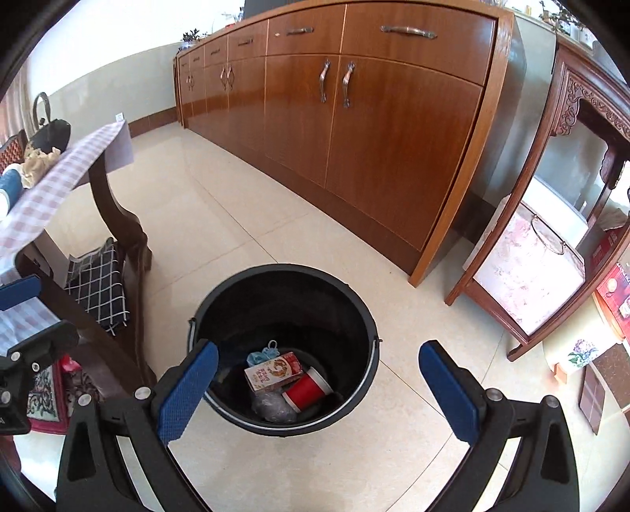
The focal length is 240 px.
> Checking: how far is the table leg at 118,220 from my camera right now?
485 millimetres
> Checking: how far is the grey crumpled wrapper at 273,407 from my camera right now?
390 millimetres
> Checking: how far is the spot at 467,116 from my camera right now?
338 millimetres
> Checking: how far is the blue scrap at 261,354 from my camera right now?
474 millimetres
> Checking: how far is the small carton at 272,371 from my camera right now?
442 millimetres
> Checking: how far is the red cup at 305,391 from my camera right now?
408 millimetres
